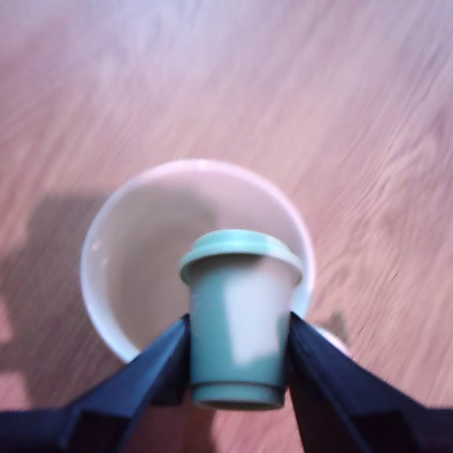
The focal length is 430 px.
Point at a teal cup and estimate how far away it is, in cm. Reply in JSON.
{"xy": [239, 318], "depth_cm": 10.4}
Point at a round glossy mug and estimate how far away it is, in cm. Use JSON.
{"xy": [103, 285], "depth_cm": 15.3}
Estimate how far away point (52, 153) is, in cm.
24.6
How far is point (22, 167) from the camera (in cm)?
24.1
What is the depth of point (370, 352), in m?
0.227
